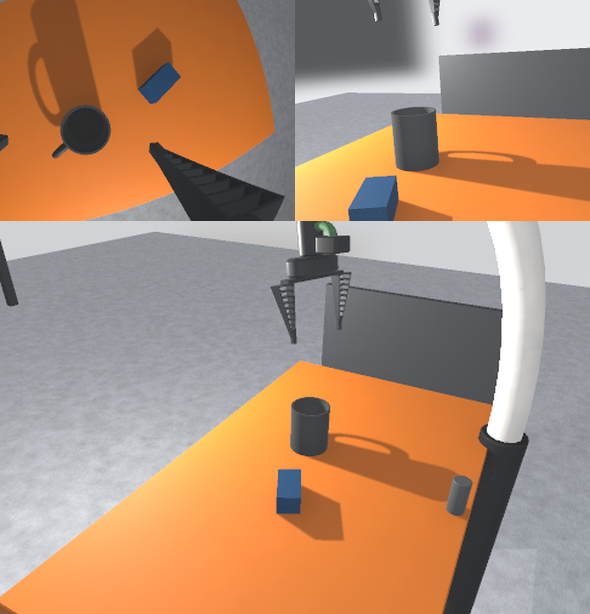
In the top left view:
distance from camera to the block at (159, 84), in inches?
14 inches

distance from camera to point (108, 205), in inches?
14 inches

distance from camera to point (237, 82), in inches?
18 inches

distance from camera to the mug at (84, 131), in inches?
13 inches

